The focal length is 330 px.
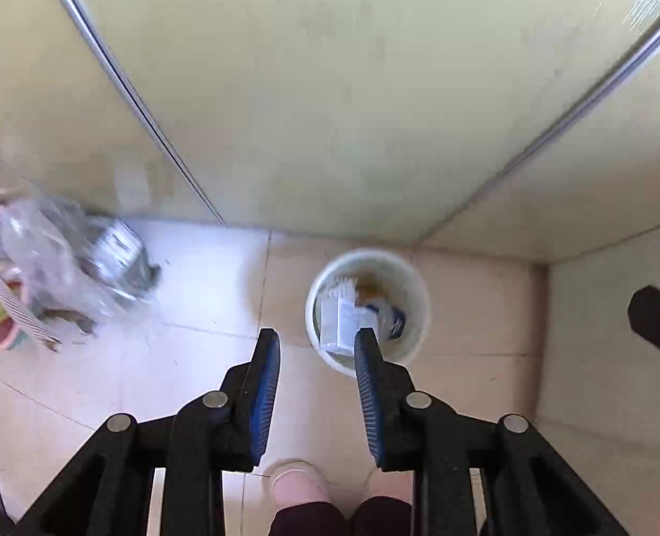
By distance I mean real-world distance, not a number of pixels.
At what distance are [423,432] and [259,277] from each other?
0.56 meters

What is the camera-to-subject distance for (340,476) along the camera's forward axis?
545 mm

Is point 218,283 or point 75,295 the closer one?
point 75,295

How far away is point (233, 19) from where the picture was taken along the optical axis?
0.15 meters

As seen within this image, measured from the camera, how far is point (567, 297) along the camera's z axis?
521 mm

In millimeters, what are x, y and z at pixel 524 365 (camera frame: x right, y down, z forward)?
(419, 210, 585)

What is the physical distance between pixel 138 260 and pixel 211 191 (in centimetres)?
24.1

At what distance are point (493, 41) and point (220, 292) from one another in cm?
57.1

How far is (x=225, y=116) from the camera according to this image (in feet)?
0.84

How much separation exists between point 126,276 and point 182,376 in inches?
8.46

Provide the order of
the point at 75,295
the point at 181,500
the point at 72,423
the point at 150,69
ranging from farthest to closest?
the point at 72,423 > the point at 75,295 > the point at 150,69 > the point at 181,500

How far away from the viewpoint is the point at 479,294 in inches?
23.60

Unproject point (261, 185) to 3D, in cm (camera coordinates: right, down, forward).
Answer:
(-8.8, -10.6, 40.0)

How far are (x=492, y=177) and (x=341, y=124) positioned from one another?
178 mm

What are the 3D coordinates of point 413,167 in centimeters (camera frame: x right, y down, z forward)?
(8.9, -10.6, 32.3)

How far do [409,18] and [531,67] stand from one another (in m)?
0.09

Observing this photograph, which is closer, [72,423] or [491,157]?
[491,157]

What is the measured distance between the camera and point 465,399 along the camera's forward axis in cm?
57.2

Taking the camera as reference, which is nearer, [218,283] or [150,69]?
[150,69]

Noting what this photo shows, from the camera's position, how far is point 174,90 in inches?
8.50

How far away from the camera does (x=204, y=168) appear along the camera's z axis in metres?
0.36

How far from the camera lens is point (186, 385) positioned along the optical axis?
21.57 inches

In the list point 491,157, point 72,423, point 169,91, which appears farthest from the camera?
point 72,423
